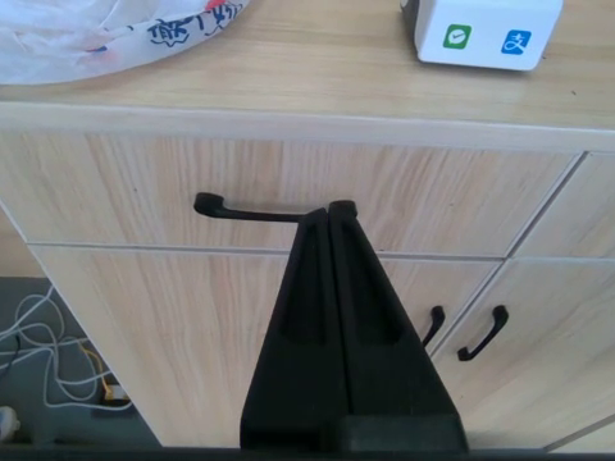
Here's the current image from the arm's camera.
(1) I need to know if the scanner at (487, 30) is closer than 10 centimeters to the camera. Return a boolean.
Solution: False
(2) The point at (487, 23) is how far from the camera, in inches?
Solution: 12.0
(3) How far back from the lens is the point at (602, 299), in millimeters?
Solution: 474
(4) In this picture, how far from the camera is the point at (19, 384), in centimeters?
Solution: 105.6
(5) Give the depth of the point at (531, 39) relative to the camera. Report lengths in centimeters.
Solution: 31.4
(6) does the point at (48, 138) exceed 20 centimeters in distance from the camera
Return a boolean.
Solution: True
